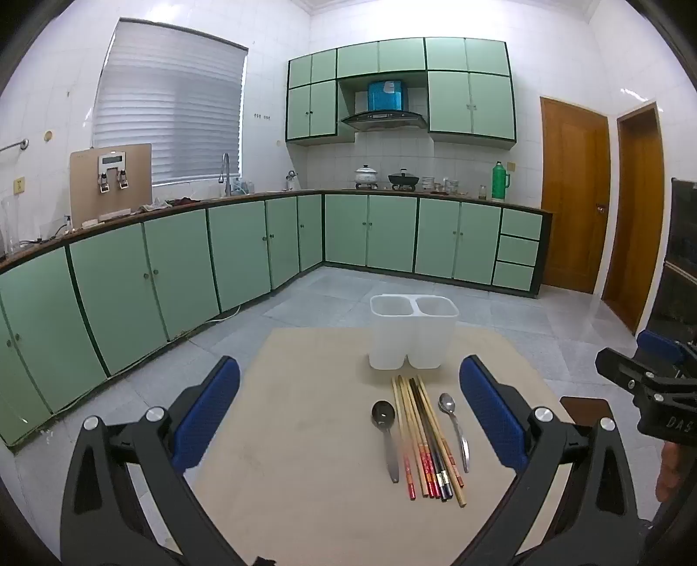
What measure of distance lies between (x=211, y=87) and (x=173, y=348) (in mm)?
2072

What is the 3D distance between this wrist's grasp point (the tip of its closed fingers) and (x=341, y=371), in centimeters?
36.2

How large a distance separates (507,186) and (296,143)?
2.305m

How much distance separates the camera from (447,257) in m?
2.245

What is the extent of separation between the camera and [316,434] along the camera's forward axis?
0.335 meters

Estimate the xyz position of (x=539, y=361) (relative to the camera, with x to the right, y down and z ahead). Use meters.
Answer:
(1.086, 0.431, 1.200)

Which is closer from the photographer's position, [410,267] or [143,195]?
[143,195]

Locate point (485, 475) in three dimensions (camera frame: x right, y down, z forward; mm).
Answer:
(176, 246, 248)

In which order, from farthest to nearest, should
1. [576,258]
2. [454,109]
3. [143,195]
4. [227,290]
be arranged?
[576,258]
[454,109]
[227,290]
[143,195]

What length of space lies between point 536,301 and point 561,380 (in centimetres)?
113.6

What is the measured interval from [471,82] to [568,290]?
2.326 metres

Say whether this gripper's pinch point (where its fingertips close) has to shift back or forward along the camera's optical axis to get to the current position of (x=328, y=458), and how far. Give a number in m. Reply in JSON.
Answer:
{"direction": "forward", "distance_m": 0.165}

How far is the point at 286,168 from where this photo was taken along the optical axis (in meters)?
2.751

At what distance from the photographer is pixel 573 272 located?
7.055 ft

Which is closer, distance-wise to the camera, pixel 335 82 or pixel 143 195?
pixel 143 195

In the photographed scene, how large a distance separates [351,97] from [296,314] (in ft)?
8.018

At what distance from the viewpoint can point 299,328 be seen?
61.3 centimetres

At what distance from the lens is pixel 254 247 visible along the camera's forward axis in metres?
1.799

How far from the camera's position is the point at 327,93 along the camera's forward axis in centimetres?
223.7

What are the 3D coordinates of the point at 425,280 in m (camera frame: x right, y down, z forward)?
(0.705, -0.050, 2.413)

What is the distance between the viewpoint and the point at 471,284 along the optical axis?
2228mm

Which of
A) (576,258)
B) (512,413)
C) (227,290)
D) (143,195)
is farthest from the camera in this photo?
(576,258)

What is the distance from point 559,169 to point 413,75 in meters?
1.728

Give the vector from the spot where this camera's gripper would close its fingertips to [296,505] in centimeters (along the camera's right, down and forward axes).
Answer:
(-6.0, 21.8, 9.5)

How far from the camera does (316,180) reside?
10.200ft

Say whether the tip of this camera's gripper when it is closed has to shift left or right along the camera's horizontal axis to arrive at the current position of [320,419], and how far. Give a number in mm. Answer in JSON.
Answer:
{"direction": "left", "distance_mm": 43}

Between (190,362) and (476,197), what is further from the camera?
(476,197)
